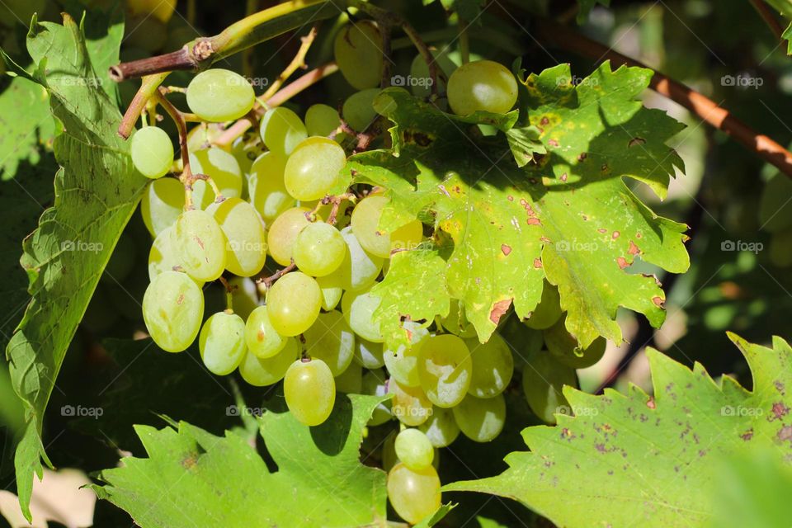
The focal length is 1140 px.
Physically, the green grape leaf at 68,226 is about 136 mm in length.
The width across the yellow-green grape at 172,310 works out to 17 mm.
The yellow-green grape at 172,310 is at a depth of 324 mm.
